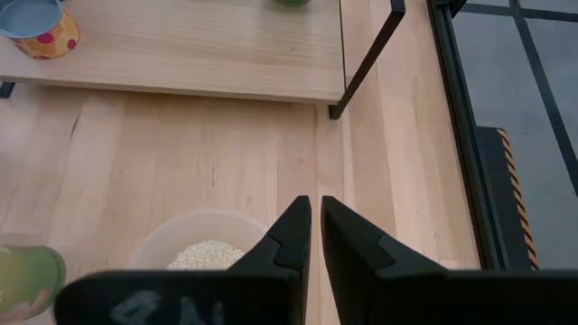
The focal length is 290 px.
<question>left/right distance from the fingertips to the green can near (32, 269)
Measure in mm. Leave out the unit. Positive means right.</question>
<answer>-233</answer>
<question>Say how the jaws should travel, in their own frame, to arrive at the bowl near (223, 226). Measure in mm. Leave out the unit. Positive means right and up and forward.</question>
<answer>[-78, -108, 157]</answer>
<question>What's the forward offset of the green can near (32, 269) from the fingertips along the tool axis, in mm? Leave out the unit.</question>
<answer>105</answer>
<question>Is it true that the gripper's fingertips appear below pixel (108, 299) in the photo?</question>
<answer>no</answer>
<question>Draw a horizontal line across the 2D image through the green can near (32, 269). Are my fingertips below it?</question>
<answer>no</answer>
